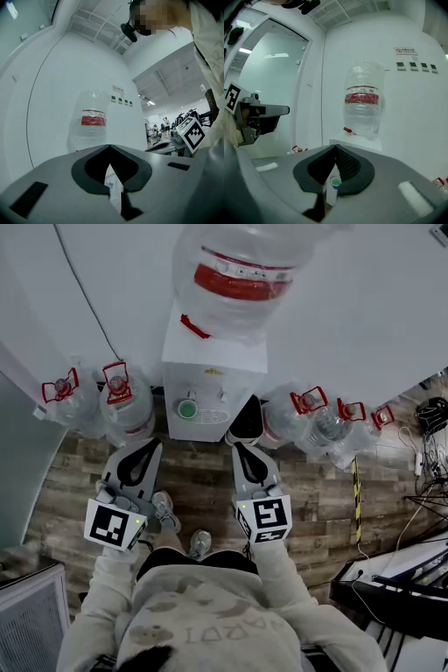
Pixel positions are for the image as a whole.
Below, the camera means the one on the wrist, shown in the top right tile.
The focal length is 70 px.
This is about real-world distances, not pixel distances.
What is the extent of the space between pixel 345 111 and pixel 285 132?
884 mm

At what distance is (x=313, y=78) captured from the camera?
102.0 cm

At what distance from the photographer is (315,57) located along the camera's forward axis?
3.228 ft

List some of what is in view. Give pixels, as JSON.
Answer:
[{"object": "small cup", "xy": [335, 182]}]

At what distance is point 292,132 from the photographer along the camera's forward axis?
2.639 feet

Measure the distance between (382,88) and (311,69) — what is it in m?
1.085

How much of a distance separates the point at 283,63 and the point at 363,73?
107.0cm

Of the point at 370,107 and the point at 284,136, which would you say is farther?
the point at 284,136

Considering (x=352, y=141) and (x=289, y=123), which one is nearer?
(x=352, y=141)

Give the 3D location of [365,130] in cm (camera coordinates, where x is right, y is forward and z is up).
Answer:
(16.7, 35.5, -10.5)

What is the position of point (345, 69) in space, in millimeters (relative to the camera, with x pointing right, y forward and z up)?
(118, 705, 505)

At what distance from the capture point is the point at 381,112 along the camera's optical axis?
49.6 cm

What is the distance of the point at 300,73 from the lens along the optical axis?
832 millimetres

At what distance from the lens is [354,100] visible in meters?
0.374

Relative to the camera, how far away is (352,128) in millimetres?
396

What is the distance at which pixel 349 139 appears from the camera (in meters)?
0.364

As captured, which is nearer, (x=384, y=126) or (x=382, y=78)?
(x=382, y=78)

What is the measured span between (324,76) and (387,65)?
2.568 feet
